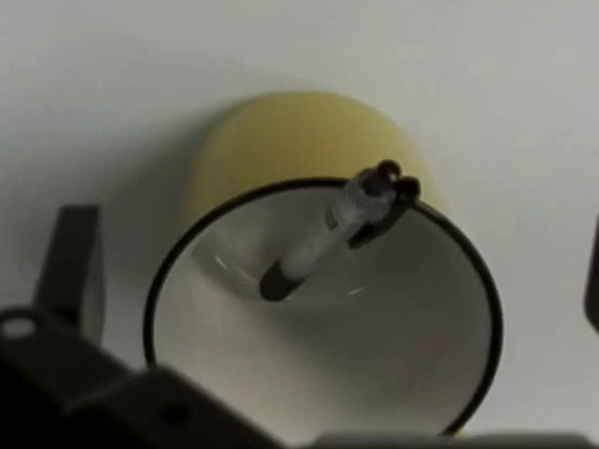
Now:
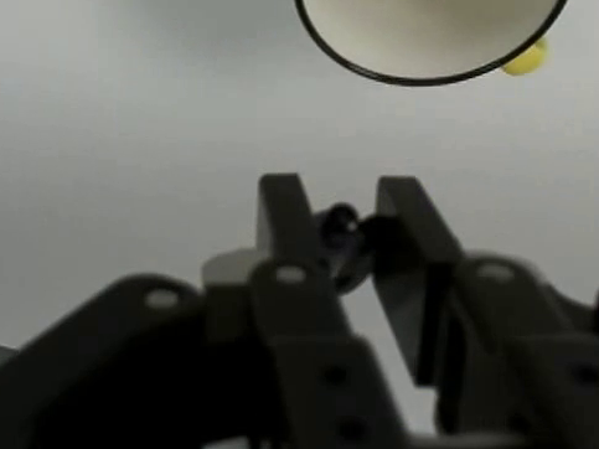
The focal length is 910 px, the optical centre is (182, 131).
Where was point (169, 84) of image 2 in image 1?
hidden
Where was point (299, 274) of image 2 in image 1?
on the gripper
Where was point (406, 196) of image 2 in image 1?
on the gripper
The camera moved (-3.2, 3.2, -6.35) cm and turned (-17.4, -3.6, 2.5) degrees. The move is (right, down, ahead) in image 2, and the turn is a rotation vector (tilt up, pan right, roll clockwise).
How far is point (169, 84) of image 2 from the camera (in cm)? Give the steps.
In image 1: hidden, so can't triangulate
Estimated depth ≈ 47.8 cm
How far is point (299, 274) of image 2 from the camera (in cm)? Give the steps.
In image 1: it moves with the camera, so can't triangulate
Estimated depth ≈ 12.7 cm
